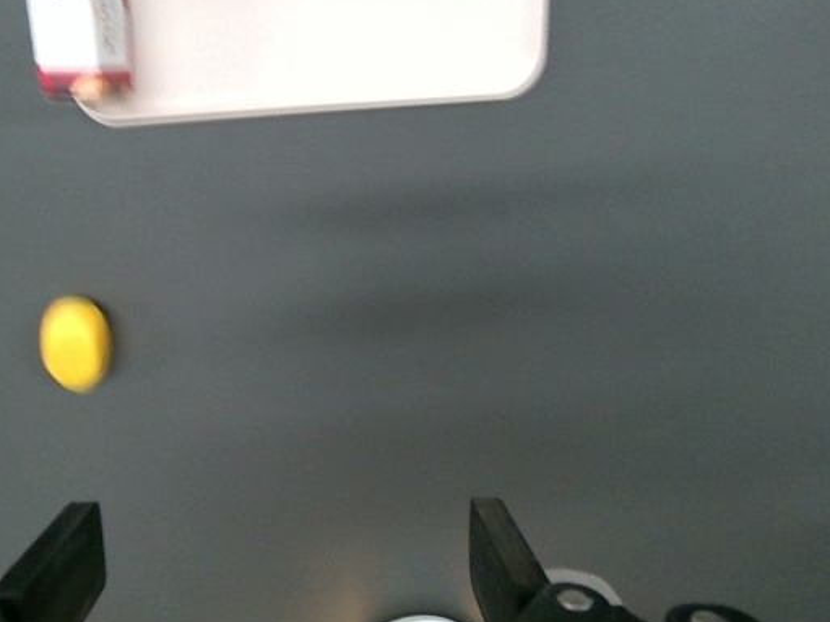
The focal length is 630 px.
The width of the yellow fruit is 0.06 meters.
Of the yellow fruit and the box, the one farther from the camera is the yellow fruit.
